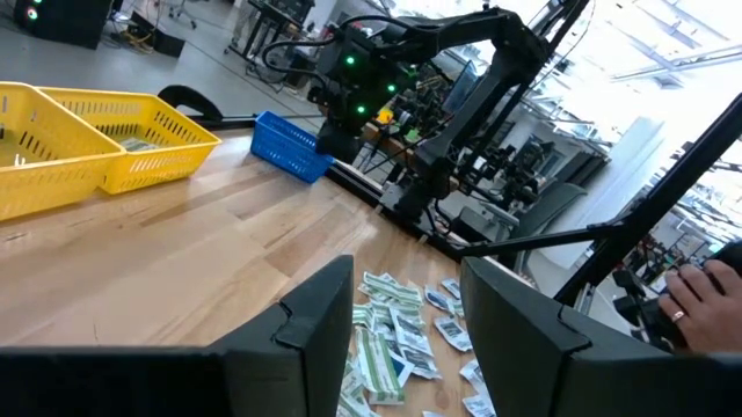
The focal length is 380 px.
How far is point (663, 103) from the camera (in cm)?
368.9
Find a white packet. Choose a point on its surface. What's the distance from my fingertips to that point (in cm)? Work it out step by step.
Where the fingertips would meet: at (408, 277), depth ≈ 11.0 cm
White packet: at (455, 334), depth ≈ 49.7 cm
Forward = object depth - fingertip depth = 49.7 - 11.0 = 38.7 cm
Right of the fingertips ≈ 9.8 cm
Down from the fingertips ≈ 14.3 cm
Total distance = √(forward² + right² + down²) = √(38.7² + 9.8² + 14.3²) = 42.4 cm
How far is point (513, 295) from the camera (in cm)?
7.8
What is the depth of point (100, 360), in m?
0.034
